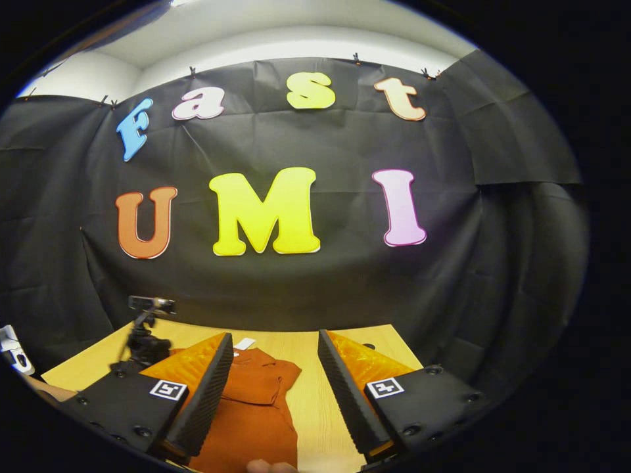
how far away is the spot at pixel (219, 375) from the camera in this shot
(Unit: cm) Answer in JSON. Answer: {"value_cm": 8.7}
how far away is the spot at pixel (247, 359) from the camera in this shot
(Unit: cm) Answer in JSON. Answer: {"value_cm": 49.9}
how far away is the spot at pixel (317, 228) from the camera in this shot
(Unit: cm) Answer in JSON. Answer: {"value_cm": 67.3}
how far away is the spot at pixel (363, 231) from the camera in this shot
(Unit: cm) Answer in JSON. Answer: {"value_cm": 68.6}
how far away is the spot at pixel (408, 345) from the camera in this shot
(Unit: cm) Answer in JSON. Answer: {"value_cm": 75.4}
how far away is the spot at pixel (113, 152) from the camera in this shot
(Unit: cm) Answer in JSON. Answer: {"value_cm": 55.0}
